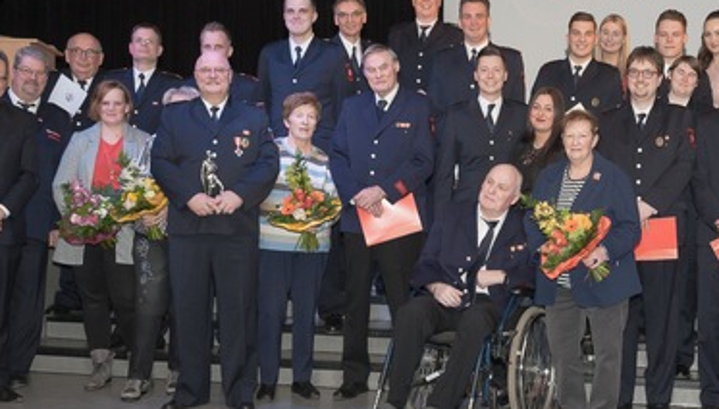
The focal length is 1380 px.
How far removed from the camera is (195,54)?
38.8 ft

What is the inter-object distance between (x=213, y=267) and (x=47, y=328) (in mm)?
1861

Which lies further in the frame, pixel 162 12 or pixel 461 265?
pixel 162 12

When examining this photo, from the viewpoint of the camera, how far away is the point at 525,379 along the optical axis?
5928 millimetres

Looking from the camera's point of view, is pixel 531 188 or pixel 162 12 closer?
pixel 531 188

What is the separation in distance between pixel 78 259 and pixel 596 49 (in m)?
3.04

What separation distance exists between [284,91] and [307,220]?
961mm

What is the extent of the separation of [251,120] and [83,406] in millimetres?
1547

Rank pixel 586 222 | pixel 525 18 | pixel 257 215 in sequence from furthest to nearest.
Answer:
pixel 525 18 > pixel 257 215 > pixel 586 222

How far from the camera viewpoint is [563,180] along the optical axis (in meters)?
5.98

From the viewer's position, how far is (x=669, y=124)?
637 cm

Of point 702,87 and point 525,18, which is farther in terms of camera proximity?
point 525,18

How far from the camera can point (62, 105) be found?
7.67 m

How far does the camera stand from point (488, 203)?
5.86m

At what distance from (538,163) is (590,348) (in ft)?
4.10

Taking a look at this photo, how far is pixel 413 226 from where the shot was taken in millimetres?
6589

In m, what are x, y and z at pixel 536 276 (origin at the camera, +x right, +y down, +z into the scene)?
(0.77, 0.32, 6.02)

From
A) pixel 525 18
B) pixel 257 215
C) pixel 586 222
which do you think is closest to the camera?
pixel 586 222

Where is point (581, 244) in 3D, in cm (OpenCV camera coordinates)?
(91, 16, 565)

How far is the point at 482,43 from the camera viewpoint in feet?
23.8

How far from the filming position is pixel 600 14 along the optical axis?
9.86m

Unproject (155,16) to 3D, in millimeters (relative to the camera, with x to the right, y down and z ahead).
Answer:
(-1699, -1570, 11685)

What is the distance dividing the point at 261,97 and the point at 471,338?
223cm
